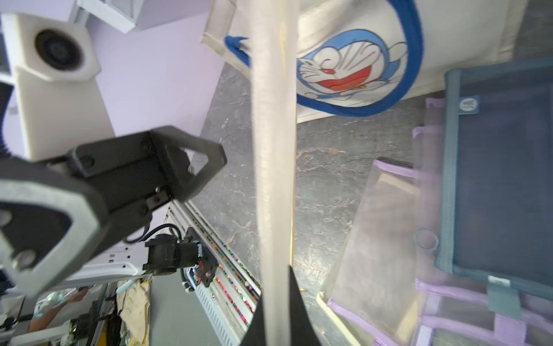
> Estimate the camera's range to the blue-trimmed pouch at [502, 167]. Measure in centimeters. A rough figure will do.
Roughly 21 centimeters from the viewpoint.
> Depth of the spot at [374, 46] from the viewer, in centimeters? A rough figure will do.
About 19 centimeters.
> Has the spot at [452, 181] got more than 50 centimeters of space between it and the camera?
no
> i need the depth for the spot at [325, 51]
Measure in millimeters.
It's 191 millimeters away.
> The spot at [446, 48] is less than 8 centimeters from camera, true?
no
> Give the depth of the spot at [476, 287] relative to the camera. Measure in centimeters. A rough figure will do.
About 21 centimeters from the camera.
